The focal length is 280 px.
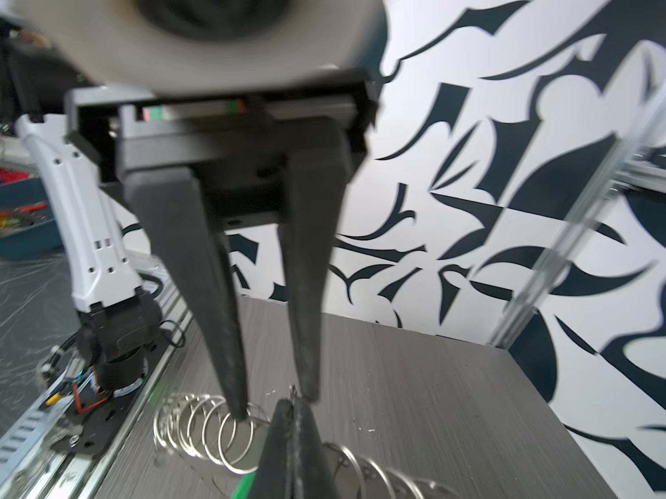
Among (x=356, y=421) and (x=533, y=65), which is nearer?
(x=356, y=421)

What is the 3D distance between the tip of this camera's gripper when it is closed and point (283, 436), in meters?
0.023

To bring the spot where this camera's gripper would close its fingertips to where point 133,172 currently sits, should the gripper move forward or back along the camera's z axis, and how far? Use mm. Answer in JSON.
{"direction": "back", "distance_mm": 17}

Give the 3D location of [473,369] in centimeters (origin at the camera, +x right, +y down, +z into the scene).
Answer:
(28.5, 23.5, 62.7)

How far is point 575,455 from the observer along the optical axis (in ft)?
1.722

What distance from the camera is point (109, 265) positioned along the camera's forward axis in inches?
11.51

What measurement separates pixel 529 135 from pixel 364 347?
1.605 feet

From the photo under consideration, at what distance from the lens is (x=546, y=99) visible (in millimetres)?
559

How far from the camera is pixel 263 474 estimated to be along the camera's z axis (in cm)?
5.8

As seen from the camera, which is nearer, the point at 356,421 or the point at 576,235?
the point at 356,421

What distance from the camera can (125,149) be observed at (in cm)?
7.6

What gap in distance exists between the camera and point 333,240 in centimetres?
9.5

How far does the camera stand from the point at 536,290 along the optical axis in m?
0.704

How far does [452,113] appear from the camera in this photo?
1.818ft

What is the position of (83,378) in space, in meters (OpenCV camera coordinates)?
(-0.336, 0.163, 0.328)

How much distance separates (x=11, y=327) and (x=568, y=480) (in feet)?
2.946

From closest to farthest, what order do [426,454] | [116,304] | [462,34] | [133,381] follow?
[116,304] → [133,381] → [426,454] → [462,34]

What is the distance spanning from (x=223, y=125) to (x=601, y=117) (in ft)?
2.396

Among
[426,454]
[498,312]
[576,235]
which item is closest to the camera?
[426,454]

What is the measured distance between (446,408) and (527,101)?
529 millimetres

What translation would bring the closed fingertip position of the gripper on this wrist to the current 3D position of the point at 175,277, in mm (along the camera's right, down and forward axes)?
(-34, -43, -12)

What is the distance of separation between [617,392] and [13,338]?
98.7 cm

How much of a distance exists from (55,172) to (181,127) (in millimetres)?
294

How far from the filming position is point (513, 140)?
58.4 cm

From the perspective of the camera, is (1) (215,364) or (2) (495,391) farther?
(2) (495,391)

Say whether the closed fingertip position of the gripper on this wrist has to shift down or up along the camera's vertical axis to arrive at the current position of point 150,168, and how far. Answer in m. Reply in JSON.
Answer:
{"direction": "up", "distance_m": 0.074}

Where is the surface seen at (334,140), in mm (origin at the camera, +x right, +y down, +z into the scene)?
(-1, -34, 94)
